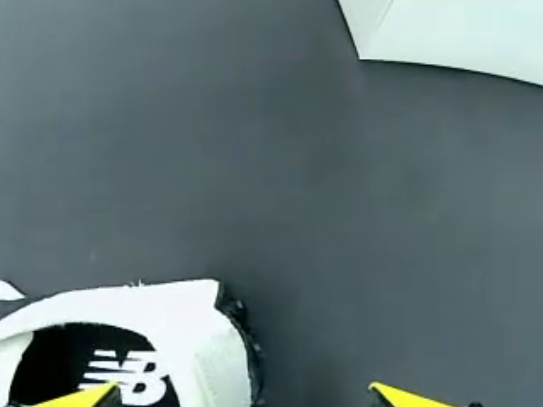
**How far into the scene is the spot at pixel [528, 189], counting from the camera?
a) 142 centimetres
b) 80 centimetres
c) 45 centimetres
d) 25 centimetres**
d

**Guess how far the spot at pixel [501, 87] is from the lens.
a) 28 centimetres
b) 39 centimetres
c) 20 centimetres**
a

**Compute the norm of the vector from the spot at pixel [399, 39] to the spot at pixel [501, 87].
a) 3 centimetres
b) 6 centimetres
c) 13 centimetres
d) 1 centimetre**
c

